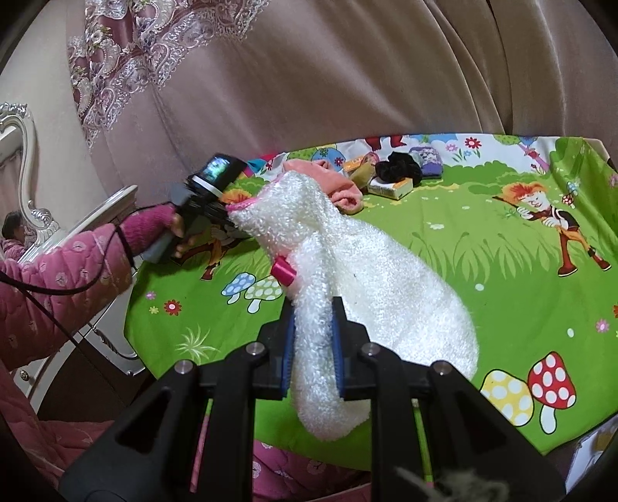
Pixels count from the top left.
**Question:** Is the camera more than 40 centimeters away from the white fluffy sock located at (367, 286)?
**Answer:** no

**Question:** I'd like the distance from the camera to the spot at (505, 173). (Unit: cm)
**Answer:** ~36.7 centimeters

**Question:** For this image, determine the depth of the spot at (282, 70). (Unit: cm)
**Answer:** ~47.4 centimeters

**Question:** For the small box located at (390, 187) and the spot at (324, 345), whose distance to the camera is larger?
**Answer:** the small box located at (390, 187)

